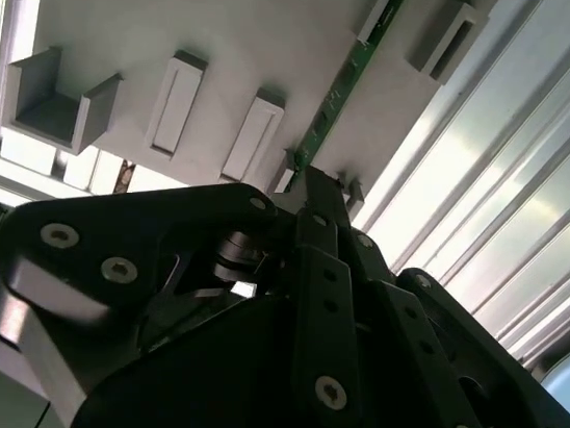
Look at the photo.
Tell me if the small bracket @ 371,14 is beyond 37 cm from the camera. Nope
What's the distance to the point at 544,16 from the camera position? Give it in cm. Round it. It's roughly 22 cm from the lens.
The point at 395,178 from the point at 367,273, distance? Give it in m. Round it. About 0.17 m, straight-line.
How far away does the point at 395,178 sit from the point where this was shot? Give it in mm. Somewhere near 267 mm.
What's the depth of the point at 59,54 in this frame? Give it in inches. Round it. It's about 9 in away.
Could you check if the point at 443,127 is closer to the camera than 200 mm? Nope
